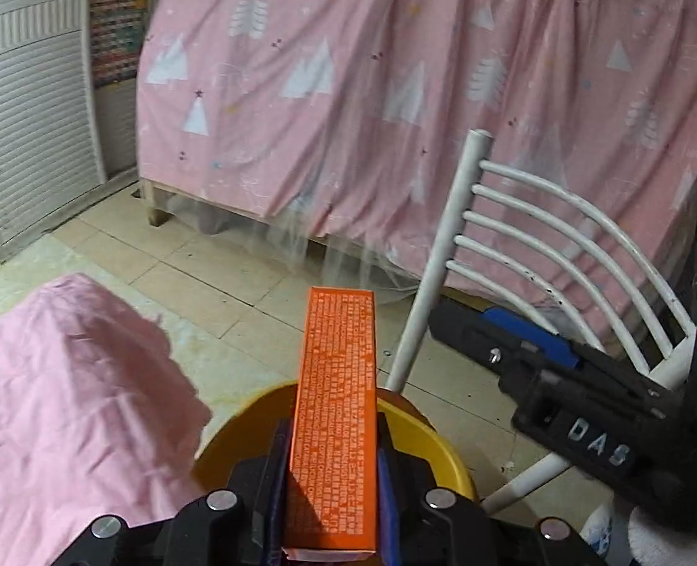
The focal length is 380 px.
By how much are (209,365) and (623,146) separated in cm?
140.3

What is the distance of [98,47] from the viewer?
138.8 cm

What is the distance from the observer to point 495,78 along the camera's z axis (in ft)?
3.050

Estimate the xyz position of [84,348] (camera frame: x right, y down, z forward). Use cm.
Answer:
(-16.7, 3.6, 19.7)

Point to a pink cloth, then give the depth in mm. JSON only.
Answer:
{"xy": [18, 397], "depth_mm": 158}

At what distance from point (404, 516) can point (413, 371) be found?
3.947 ft

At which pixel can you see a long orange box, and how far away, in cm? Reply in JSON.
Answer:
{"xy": [337, 408], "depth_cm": 10.4}

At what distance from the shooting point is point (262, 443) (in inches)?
13.43

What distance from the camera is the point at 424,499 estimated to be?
0.071m

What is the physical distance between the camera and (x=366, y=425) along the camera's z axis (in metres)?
0.100

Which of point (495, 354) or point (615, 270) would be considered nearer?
point (495, 354)

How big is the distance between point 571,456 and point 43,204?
2.201 m

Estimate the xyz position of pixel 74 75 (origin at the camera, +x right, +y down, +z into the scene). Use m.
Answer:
(-1.322, -1.109, 1.316)

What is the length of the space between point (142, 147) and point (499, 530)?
173.7 centimetres

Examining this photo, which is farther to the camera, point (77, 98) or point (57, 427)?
point (77, 98)

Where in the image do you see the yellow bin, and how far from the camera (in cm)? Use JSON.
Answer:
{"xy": [228, 440], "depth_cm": 30.0}

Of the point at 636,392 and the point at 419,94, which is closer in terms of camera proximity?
the point at 636,392

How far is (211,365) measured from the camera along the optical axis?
1098 millimetres

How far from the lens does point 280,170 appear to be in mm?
1227

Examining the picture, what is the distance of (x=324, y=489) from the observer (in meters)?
0.085
